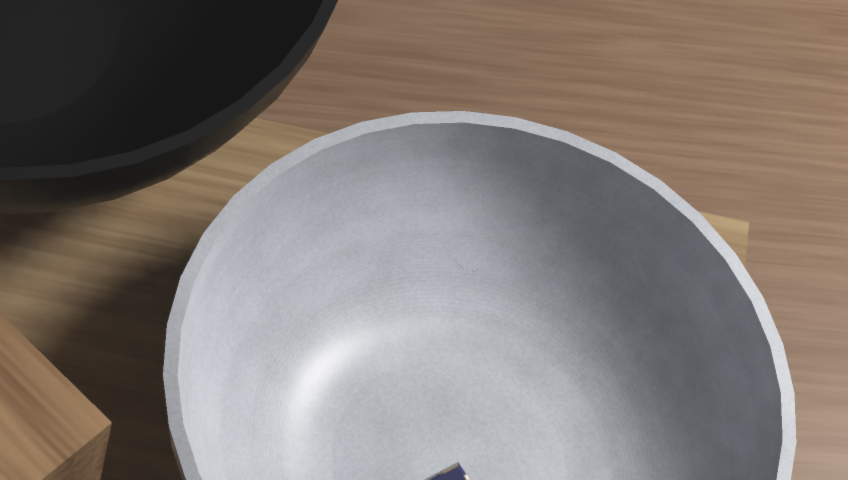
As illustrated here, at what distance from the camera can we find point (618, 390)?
672 mm

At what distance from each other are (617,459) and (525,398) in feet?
0.081

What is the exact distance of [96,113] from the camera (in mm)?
687

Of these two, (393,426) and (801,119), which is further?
(801,119)

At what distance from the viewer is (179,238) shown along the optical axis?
2.234 feet

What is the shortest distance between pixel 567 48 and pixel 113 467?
6.30 inches

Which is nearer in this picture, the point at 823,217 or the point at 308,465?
the point at 308,465

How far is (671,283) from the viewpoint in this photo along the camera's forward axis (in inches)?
26.25

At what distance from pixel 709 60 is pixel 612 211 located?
80 mm

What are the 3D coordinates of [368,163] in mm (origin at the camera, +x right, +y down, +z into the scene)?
(-12, -17, 661)

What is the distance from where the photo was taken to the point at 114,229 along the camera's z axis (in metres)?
0.679

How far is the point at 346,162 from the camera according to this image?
65.7 centimetres

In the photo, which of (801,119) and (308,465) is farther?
(801,119)

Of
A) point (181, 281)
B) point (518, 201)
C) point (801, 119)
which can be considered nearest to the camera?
point (181, 281)

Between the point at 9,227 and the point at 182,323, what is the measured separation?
72 mm

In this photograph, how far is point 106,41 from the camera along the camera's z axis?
27.52 inches

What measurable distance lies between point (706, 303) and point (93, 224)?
0.139m

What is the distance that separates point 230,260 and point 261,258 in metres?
0.011

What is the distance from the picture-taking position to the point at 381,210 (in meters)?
0.669

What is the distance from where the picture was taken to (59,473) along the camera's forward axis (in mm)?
588

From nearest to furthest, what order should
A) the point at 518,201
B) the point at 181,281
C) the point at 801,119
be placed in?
the point at 181,281 < the point at 518,201 < the point at 801,119

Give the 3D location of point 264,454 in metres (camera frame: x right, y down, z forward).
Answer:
(-0.035, 0.046, 0.649)

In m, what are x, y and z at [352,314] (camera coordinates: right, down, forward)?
(-0.016, 0.017, 0.671)
